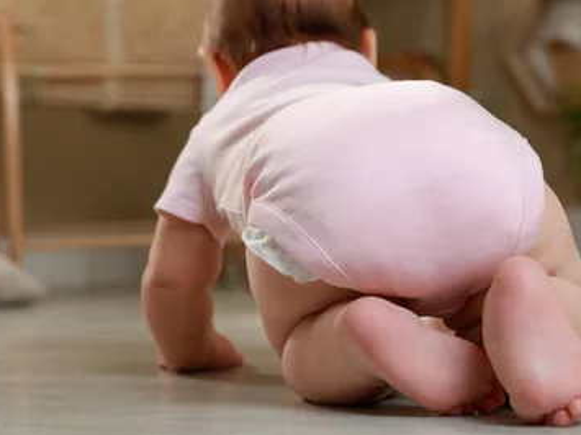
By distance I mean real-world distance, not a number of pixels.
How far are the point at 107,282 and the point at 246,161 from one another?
2137 millimetres

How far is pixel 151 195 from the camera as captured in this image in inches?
122

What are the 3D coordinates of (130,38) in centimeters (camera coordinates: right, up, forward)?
(-31, 35, 237)

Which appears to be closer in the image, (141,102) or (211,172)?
(211,172)

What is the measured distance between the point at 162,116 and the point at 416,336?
2457 mm

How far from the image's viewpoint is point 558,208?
0.83m

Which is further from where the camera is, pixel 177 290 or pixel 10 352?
pixel 10 352

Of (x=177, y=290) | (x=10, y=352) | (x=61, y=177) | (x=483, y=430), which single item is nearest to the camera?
(x=483, y=430)

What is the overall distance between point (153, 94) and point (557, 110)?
47.0 inches

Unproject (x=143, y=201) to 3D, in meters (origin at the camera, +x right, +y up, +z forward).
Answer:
(-0.38, 0.04, 3.09)

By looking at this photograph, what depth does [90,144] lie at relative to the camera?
2.90 m

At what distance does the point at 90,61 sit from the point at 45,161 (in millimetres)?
491

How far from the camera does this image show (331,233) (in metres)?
0.74

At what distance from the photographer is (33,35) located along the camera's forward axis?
230 cm

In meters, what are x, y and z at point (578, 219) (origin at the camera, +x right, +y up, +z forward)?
(0.75, -0.01, 3.11)

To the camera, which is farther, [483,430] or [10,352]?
[10,352]

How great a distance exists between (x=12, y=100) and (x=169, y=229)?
1.37 metres

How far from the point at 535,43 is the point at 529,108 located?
0.58 feet

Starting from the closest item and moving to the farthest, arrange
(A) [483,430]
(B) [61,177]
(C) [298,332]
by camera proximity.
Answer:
(A) [483,430] → (C) [298,332] → (B) [61,177]

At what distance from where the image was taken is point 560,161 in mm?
3154

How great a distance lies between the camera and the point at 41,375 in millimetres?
1014

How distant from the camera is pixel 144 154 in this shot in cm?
308

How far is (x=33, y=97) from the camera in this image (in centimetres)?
232
